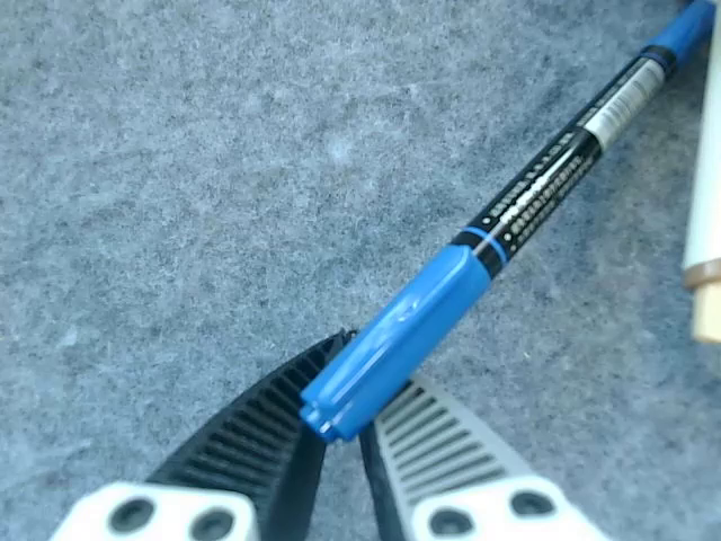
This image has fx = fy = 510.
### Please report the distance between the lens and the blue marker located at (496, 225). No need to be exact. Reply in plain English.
Maybe 11 centimeters.

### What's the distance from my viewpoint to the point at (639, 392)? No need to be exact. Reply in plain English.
Roughly 14 centimeters.

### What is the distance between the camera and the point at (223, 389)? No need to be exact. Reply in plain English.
Around 15 centimeters.

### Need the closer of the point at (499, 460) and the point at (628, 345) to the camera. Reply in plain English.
The point at (499, 460), it seems.

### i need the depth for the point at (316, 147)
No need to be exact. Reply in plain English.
I'd say 16 centimeters.

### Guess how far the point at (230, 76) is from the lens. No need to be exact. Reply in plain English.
Somewhere near 16 centimeters.

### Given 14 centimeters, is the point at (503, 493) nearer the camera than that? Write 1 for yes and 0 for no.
1

